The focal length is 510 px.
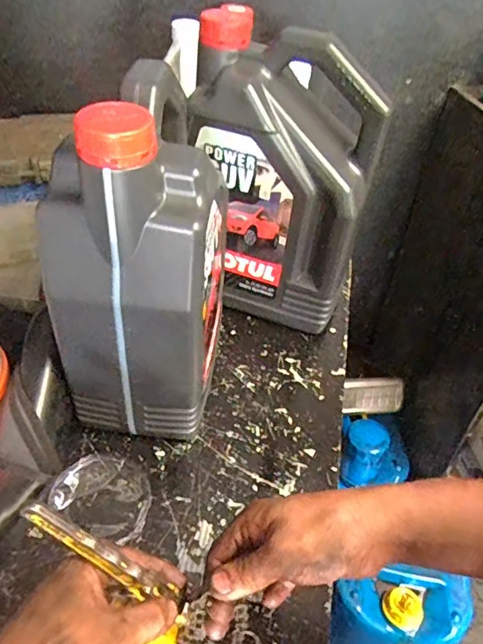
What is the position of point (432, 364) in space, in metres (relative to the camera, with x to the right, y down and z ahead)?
(0.466, 0.104, 1.245)

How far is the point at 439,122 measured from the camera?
92.1cm

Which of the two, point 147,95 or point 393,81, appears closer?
point 147,95

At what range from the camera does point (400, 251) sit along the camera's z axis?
3.977ft

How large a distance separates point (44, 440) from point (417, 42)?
0.931 m

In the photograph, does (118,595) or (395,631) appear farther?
(395,631)

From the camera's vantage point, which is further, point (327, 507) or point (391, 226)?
point (391, 226)

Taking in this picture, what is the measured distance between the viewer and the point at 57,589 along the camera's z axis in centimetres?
31.5

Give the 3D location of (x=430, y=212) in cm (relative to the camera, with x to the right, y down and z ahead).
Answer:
(39.3, -22.9, 106.5)

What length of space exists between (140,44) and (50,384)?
63.3 centimetres

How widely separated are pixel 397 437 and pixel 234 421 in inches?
31.71

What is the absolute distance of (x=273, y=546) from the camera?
0.333 meters

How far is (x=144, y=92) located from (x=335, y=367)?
407 millimetres

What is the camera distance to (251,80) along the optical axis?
52.1 centimetres

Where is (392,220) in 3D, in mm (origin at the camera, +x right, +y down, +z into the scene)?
(345, -231, 1168)

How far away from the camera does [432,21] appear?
88.1 centimetres

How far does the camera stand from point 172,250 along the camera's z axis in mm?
394

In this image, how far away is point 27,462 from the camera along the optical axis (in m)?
0.446

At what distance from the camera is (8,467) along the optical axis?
16.99 inches

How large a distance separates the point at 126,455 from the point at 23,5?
734mm

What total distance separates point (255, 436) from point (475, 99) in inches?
29.98

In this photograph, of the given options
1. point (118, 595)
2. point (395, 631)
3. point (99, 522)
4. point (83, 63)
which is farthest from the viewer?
point (395, 631)

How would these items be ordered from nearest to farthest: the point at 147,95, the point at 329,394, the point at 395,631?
1. the point at 147,95
2. the point at 329,394
3. the point at 395,631
